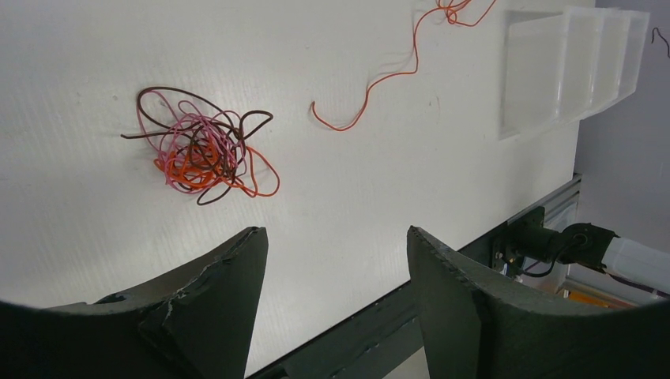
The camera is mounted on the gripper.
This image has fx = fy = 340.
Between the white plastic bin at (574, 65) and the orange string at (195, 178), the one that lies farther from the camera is the white plastic bin.
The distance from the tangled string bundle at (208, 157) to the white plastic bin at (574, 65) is twenty-two inches.
